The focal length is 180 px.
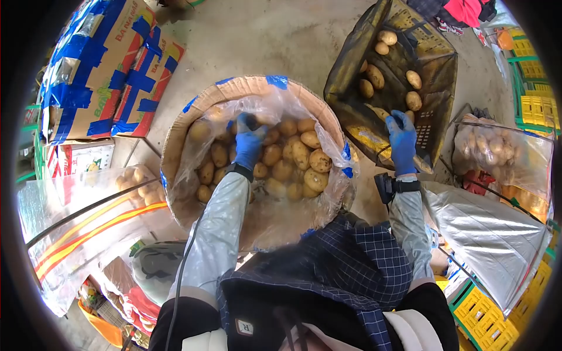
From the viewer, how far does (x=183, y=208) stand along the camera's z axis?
0.432 meters

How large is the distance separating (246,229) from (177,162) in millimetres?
274

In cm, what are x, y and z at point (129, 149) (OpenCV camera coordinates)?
(-74.7, -14.2, 57.0)

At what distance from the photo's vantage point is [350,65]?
0.373 meters

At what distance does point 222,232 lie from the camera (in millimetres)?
309

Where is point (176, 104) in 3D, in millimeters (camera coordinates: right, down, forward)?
(-452, -300, 558)

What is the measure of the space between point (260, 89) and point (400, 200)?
0.420 meters

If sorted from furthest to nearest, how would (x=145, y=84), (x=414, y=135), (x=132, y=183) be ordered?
(x=132, y=183) → (x=145, y=84) → (x=414, y=135)

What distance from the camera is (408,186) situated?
0.324m

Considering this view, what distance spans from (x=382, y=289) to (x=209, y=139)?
516 mm

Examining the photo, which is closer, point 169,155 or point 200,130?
point 169,155

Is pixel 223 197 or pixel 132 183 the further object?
pixel 132 183

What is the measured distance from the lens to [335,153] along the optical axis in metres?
0.388

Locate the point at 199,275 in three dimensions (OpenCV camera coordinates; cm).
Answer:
(-13.4, 13.9, 21.3)

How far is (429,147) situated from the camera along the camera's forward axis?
474mm

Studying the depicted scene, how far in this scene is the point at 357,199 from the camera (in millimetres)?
682

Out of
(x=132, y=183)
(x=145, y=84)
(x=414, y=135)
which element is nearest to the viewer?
(x=414, y=135)

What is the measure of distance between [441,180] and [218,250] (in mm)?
1002

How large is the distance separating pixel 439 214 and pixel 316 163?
589mm

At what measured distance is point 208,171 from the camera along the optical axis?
566 mm

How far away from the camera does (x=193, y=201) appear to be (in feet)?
1.617

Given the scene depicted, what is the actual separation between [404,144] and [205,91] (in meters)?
0.451
